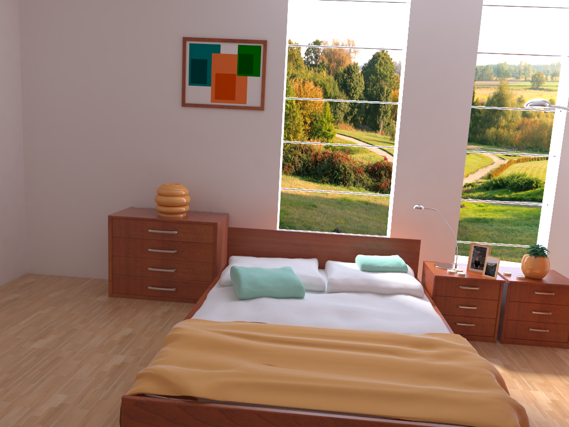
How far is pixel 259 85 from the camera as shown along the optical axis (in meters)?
3.76

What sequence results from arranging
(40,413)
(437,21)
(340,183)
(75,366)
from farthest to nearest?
(340,183) → (437,21) → (75,366) → (40,413)

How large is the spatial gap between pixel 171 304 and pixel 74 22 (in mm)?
2289

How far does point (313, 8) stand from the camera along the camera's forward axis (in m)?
5.60

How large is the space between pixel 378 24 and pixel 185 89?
2.82 metres

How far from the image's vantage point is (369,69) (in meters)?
5.68

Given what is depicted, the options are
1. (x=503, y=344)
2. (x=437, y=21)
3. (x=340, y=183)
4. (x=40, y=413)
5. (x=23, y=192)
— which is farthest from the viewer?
(x=340, y=183)

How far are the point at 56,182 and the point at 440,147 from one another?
3.06 m

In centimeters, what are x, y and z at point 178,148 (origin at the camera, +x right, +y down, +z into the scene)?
(-83, -51, 389)

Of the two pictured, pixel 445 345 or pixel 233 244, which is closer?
pixel 445 345

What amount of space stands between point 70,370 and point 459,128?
3.04 meters

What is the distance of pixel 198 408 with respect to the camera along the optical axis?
1.78 m

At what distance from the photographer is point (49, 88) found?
12.8 ft

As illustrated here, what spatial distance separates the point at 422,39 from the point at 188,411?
3.03 metres

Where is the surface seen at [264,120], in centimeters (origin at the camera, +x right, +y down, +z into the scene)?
(-15, -71, 380)

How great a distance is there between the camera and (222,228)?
3.71 metres

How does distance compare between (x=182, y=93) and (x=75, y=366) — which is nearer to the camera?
(x=75, y=366)

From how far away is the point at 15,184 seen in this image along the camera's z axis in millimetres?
3922

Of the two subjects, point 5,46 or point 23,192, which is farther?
point 23,192

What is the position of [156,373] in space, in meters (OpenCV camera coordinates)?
(-0.50, 0.62, 1.92)

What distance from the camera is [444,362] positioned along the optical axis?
212 centimetres

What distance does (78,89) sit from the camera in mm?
3875

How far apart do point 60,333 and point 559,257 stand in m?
3.59
